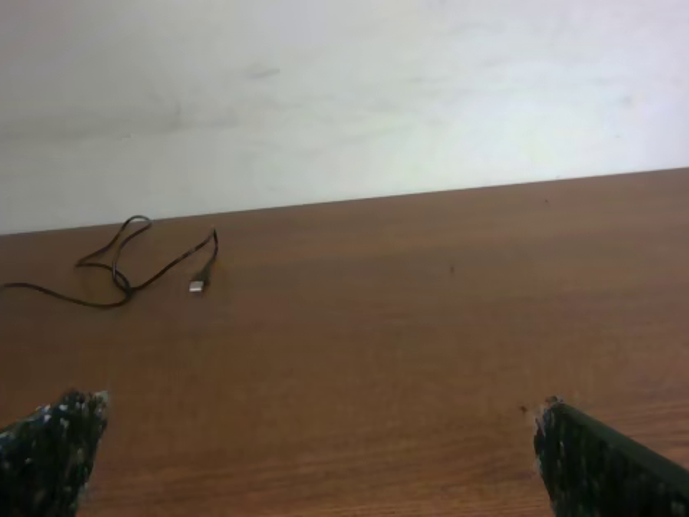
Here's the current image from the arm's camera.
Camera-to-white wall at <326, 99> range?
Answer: It's about 56.9 centimeters away.
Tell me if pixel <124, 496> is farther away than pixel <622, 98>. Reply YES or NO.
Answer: NO.
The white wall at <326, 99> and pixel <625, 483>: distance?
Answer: About 55.0 centimeters, straight-line.
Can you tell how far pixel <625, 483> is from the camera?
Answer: That's 7.3 centimeters.
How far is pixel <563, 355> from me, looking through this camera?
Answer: It's 35.1 centimeters away.
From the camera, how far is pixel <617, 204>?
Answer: Maybe 56.6 centimeters.
